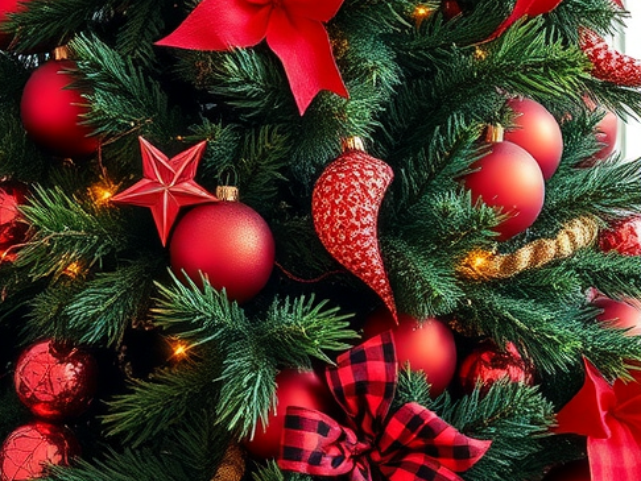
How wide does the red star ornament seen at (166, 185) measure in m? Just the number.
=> 0.06
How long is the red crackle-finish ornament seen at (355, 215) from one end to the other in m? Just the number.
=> 0.13
